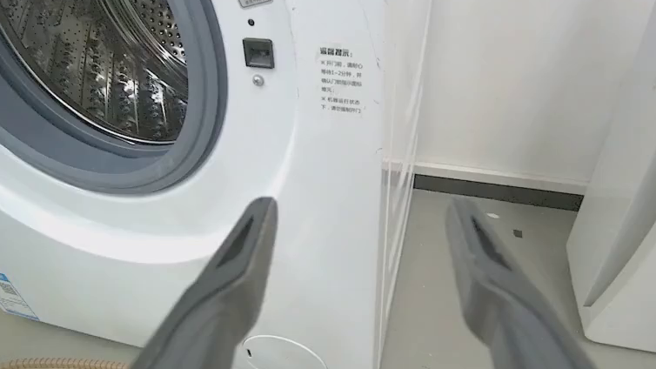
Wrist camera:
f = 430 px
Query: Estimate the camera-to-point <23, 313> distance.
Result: 69.7 centimetres.
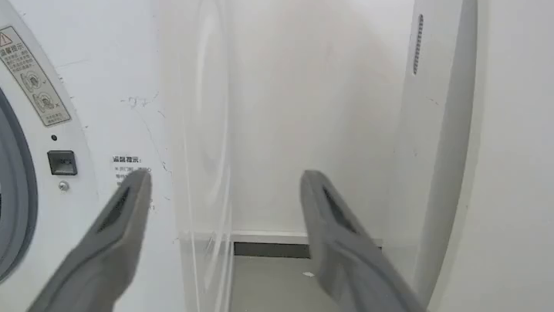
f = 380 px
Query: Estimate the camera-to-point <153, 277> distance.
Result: 32.2 centimetres.
